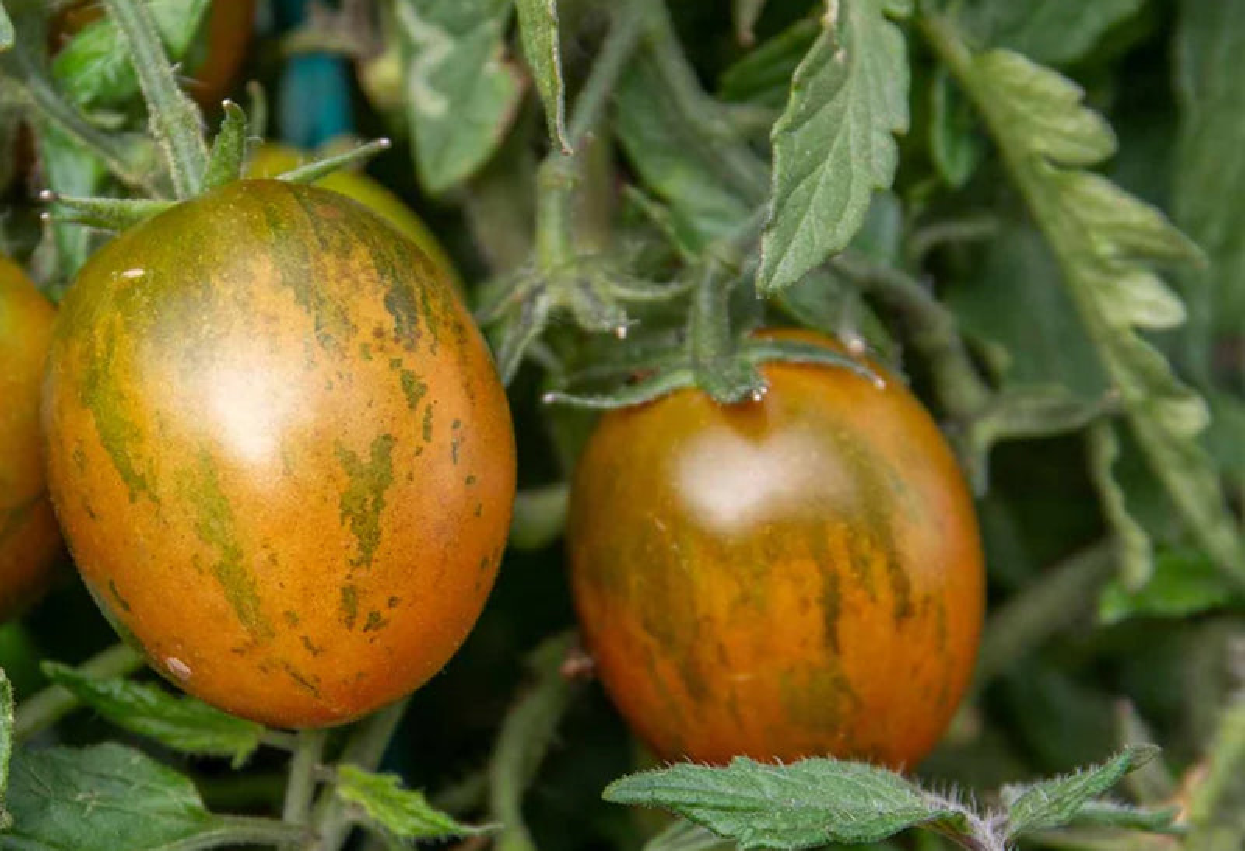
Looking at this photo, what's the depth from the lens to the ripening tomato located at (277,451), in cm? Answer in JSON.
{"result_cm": 23.9}
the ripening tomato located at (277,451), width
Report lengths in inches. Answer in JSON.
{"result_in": 1.8}
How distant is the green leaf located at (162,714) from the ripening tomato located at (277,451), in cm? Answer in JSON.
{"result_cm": 4.6}
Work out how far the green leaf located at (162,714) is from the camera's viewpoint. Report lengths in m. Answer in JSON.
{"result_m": 0.270}
